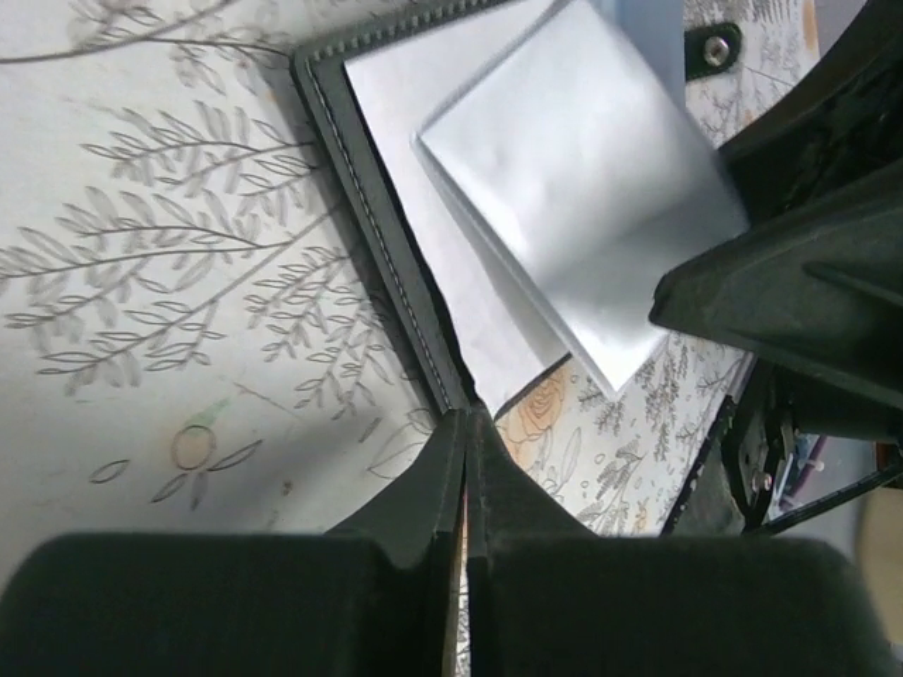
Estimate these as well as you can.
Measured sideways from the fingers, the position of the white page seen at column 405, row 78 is 1.4cm to the left.
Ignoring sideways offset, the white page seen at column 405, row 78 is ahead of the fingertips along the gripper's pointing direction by 5.0cm.
